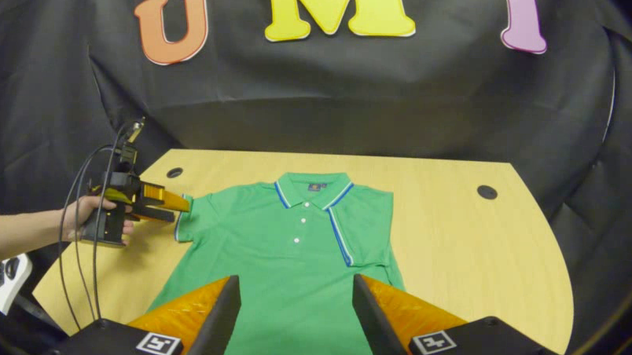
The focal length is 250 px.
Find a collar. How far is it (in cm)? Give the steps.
Position in the image: (295, 195)
Edges: (277, 191), (347, 191)
Span in pixels = 347 - 277 = 70 px
True span: about 16.0 cm
Depth = focal length * true span / span in pixels = 250 * 16.0 / 70 = 57.1 cm
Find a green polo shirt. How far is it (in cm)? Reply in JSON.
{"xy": [291, 232], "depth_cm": 46.5}
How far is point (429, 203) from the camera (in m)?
0.49
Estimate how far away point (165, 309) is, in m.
0.10
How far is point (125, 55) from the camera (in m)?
0.62
